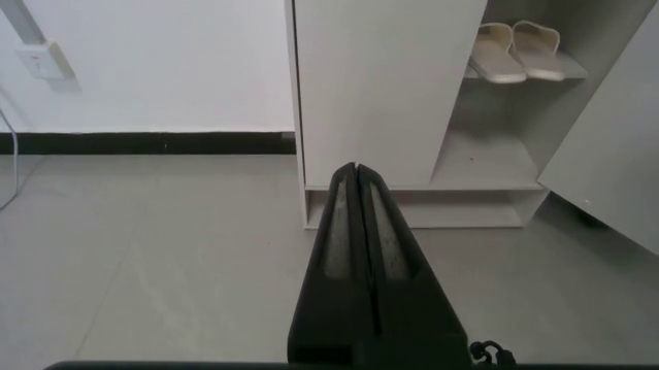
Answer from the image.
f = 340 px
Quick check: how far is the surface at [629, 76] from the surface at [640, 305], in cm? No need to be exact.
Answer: Around 47 cm.
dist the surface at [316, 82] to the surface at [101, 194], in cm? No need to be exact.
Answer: Around 67 cm.
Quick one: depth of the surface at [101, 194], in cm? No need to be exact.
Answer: Around 84 cm.
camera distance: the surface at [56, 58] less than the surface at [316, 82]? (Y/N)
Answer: N.
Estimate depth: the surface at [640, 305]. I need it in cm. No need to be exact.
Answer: Around 67 cm.
